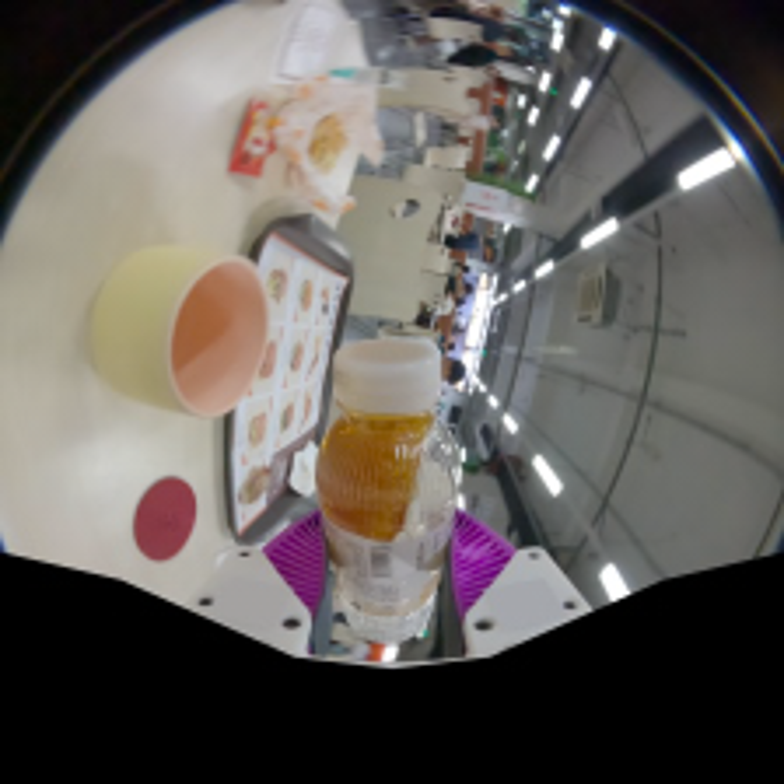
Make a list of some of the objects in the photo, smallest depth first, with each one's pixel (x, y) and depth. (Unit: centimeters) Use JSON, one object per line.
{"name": "yellow cup", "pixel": [253, 355], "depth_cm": 17.7}
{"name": "red round coaster", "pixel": [162, 523], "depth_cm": 19.0}
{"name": "black tray", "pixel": [306, 232], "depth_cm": 29.8}

